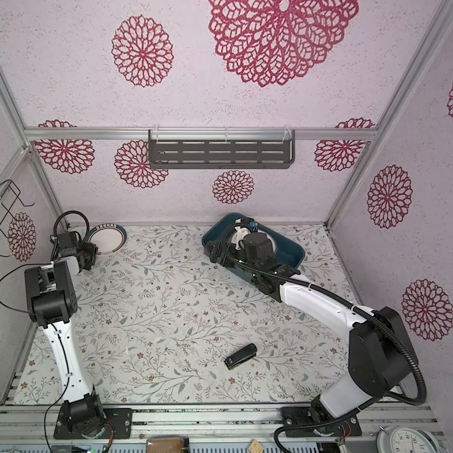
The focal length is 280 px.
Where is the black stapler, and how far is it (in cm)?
(251, 349), 84.8 cm
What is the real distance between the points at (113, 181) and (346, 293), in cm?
98.0
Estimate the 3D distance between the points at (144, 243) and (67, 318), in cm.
58.6
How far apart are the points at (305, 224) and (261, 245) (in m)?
0.715
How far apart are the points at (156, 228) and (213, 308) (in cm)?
45.3
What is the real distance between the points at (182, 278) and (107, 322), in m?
0.310
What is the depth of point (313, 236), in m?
1.208
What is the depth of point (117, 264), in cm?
111.0
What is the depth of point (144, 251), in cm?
114.3
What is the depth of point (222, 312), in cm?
97.5
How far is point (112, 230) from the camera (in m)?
1.214
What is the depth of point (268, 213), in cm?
126.4
